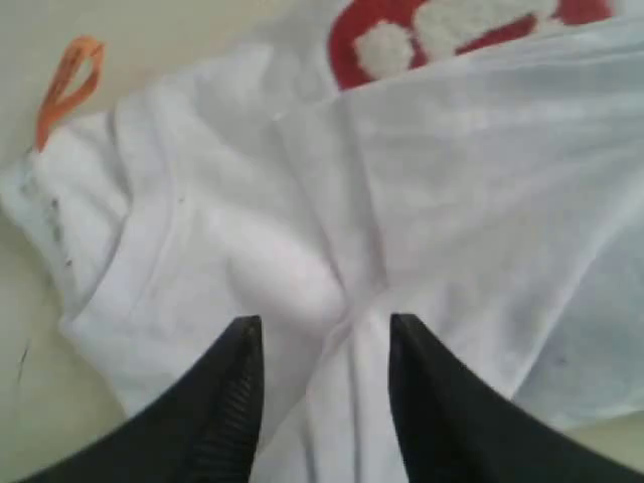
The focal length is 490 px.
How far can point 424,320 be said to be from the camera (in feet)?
0.63

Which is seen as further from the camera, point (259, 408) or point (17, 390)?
point (17, 390)

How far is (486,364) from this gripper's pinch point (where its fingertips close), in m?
0.09

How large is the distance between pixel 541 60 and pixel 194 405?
145 millimetres

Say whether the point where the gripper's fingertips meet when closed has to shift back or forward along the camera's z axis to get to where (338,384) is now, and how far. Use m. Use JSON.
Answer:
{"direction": "forward", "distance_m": 0.073}

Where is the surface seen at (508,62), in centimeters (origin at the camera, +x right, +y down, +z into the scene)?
(6.1, -5.1, 16.3)

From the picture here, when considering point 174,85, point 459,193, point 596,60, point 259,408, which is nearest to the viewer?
point 259,408

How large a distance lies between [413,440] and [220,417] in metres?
0.04

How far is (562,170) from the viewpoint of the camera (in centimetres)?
17.4

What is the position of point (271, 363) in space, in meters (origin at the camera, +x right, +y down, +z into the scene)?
(-0.021, 0.062, 0.213)

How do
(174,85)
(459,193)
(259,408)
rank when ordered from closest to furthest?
1. (259,408)
2. (459,193)
3. (174,85)

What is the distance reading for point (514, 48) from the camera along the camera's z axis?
0.16m

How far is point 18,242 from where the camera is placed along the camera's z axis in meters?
0.26

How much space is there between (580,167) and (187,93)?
0.542ft

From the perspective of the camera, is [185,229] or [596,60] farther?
[185,229]

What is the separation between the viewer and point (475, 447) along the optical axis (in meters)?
0.07

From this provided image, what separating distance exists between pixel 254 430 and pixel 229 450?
0.02 metres

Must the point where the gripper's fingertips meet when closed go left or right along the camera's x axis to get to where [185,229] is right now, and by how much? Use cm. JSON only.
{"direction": "left", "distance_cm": 6.3}

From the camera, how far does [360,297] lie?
0.678 feet

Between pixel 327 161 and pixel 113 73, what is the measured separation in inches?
4.53

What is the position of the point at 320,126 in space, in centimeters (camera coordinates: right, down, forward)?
(0.0, -4.0, 21.1)

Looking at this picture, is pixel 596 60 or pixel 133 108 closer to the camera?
pixel 596 60

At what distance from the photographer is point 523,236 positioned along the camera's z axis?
0.18 metres

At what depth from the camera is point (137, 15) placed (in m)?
0.23

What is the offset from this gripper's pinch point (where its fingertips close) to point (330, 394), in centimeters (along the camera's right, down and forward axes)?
(0.2, 3.7, 7.4)

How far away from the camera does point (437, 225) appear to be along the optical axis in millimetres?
197
